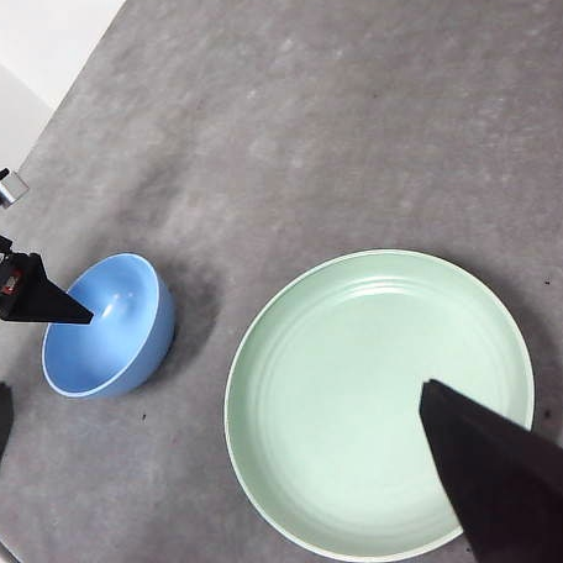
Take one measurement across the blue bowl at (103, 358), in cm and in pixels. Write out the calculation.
Real size ~ 12.7 cm
Edges: (74, 397), (150, 264)
Size in the image = sqrt((150 - 74)**2 + (397 - 264)**2) = 153 px
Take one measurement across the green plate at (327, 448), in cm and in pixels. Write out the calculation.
Real size ~ 19.6 cm
Edges: (286, 535), (460, 268)
Size in the image = sqrt((460 - 286)**2 + (535 - 268)**2) = 319 px
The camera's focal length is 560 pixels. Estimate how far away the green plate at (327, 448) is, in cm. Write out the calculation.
Distance = focal length * real size / size in the image = 560 * 19.6 / 319 = 34.4 cm
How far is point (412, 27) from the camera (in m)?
0.523
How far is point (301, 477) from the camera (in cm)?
36.1
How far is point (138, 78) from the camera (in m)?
0.787
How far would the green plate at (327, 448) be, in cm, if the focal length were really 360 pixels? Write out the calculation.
Distance = focal length * real size / size in the image = 360 * 19.6 / 319 = 22.1 cm
